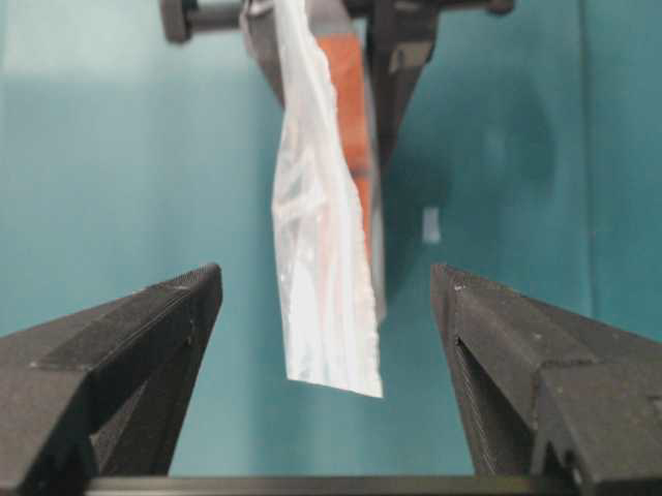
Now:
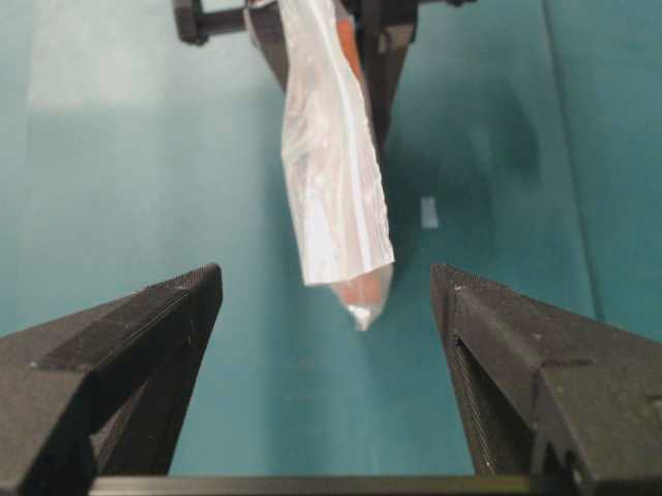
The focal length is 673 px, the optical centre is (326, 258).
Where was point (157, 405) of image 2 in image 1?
on the gripper
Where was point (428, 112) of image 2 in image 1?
[440, 110]
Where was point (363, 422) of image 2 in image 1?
[348, 441]
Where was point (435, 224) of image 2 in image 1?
[437, 237]
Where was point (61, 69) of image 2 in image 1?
[40, 35]
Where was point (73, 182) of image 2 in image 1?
[54, 166]
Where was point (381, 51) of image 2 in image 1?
[392, 70]
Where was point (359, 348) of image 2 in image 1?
hidden
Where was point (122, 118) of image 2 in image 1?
[106, 96]
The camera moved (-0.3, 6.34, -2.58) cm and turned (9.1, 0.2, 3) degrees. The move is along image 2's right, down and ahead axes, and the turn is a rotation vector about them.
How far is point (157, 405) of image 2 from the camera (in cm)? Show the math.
Match in image 1: it moves with the camera, so can't triangulate
Depth ≈ 12.6 cm
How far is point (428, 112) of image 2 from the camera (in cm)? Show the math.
Match in image 1: (440, 110)
Lens distortion: small
Without the rotation = (440, 110) rotated by (-9.1, -0.2, -3) degrees = (430, 214)
Disparity in y = 214 − 112 = 102 px
Pixels from centre = 214 − 258 = -44 px
Depth = (focal length × move down − pixels from centre × move ahead) ÷ disparity = (673 × 6.34 − (-44) × (-2.58)) ÷ 102 = (4266.82 − 113.52) ÷ 102 = 4153.3 ÷ 102 = 40.7 cm
